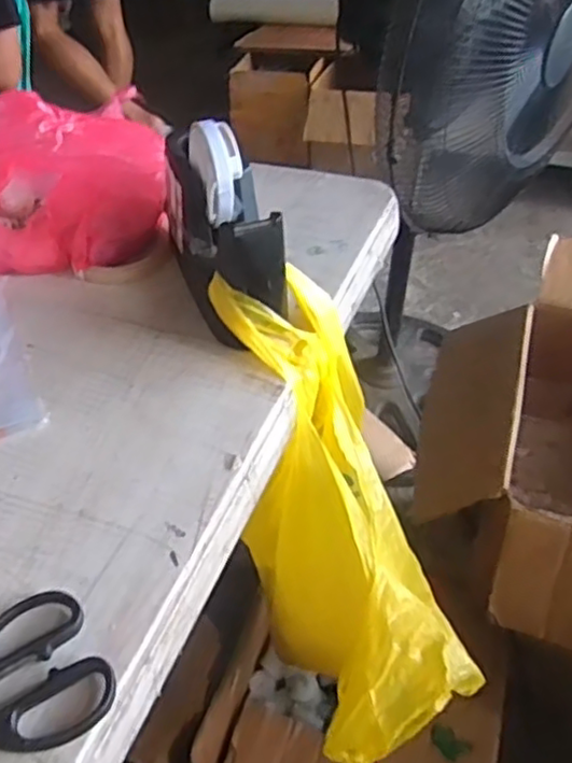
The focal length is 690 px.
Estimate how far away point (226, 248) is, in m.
0.51
